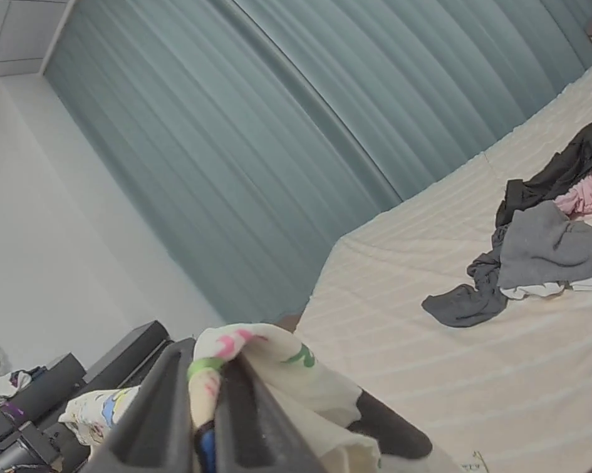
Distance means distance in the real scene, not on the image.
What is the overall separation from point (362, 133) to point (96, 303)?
2.214 meters

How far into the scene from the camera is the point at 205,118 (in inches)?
74.31

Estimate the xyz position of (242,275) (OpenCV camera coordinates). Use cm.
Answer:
(-38.1, 28.9, 237.2)

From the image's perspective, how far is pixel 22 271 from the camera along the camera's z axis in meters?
1.790

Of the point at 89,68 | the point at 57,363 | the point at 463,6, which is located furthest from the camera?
the point at 89,68

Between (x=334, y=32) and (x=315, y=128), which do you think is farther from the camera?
(x=315, y=128)

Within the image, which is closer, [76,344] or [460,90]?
[460,90]

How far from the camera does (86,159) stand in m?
2.169

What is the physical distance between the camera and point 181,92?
1.841 metres

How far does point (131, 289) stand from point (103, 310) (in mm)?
358

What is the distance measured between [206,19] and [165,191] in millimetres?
1254

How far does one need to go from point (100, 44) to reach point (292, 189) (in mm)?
1780

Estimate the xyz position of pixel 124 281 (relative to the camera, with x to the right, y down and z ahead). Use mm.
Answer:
(-1206, 364, 2142)

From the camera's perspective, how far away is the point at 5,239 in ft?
5.739

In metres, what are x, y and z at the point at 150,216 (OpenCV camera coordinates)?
(-1.132, -0.133, 2.387)

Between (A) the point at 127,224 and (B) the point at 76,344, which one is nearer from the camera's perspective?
(B) the point at 76,344

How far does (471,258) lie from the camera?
2.786 feet

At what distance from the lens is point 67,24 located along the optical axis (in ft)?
5.859

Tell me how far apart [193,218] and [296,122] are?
1.028 m

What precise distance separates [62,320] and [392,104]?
2.518 m

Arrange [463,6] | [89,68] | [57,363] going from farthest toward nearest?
[89,68]
[57,363]
[463,6]

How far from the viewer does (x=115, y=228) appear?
2.177m

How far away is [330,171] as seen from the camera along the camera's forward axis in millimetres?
1839
